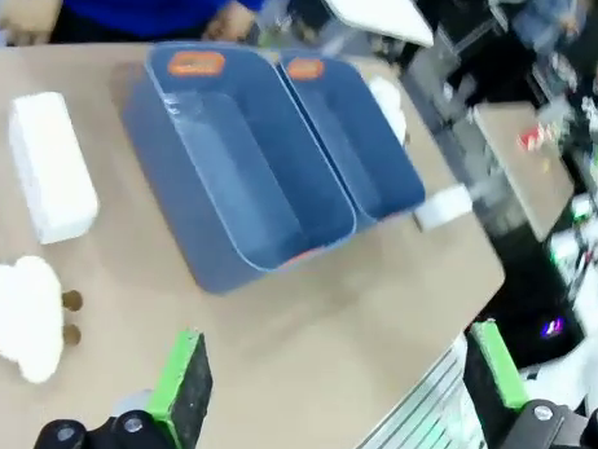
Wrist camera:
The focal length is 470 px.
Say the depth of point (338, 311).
626 mm.

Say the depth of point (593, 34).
3241 mm.

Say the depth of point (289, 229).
621 mm.

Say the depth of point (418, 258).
807 mm.

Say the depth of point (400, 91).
1095 mm.

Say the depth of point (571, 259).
1716 mm.

